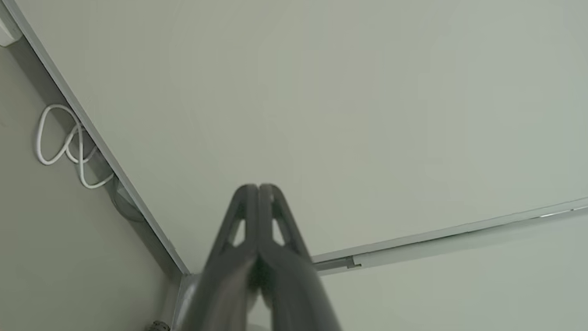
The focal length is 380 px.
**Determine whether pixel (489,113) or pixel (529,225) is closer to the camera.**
pixel (489,113)

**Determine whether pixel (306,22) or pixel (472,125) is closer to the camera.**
pixel (306,22)

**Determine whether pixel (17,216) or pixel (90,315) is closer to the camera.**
pixel (17,216)

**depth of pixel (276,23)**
64.2 cm

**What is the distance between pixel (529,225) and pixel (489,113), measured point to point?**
30.2 cm

